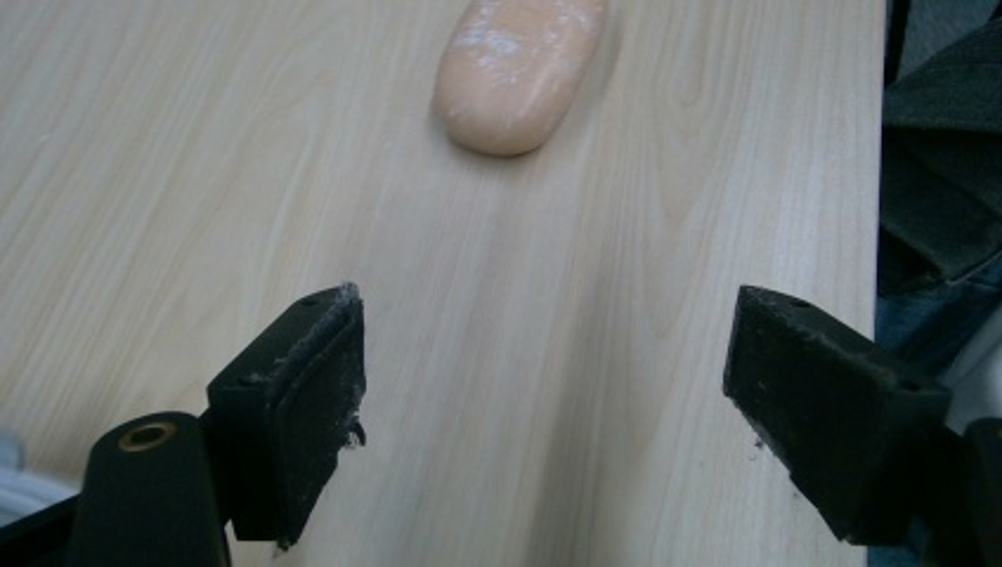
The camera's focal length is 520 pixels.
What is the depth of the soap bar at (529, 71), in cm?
20.8
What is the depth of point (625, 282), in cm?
18.7
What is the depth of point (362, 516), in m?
0.176
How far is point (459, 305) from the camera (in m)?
0.194
